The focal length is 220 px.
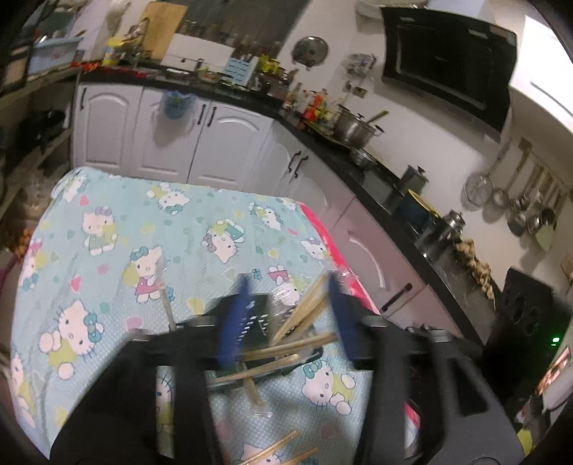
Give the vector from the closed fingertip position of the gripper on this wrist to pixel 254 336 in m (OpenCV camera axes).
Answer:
(-0.038, 0.097, 0.113)

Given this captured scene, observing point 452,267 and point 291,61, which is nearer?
point 452,267

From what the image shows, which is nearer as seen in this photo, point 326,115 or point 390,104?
point 390,104

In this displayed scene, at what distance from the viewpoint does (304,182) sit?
39.28 inches

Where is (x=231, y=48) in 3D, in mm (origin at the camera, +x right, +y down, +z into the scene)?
(-415, -1373, 1232)

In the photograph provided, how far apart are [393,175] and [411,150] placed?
0.635ft

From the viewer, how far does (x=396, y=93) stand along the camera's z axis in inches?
44.85

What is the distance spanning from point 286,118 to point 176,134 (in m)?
0.654

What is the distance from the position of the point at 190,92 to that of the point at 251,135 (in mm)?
479

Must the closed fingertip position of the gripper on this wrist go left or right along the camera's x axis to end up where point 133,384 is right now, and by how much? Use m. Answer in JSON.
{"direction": "left", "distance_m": 0.048}

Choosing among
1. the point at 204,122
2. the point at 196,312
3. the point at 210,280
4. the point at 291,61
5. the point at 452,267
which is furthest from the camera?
the point at 291,61

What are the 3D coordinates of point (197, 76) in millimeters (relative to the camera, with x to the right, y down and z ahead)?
(-617, -1063, 1182)

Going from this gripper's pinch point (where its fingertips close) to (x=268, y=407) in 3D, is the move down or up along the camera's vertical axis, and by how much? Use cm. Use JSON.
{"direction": "down", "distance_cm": 23.5}

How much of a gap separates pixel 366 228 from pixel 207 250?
19.94 inches

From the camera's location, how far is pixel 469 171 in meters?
0.791

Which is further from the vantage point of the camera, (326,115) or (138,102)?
(326,115)

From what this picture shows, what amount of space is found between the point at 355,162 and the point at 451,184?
0.542 metres

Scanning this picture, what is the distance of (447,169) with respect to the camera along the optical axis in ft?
2.948

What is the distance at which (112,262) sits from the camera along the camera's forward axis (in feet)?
0.983

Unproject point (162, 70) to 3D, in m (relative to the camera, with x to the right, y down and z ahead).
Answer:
(-0.867, -1.103, 1.065)

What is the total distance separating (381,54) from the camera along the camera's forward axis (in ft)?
3.966

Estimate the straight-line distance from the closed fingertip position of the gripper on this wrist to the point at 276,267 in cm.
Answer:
36.7

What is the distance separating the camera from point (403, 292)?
1.817ft

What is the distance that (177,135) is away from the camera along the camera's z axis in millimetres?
1093

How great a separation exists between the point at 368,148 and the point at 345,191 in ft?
2.488

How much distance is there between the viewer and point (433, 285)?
0.480 m

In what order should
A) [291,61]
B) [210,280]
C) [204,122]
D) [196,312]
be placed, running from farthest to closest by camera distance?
[291,61] → [204,122] → [210,280] → [196,312]
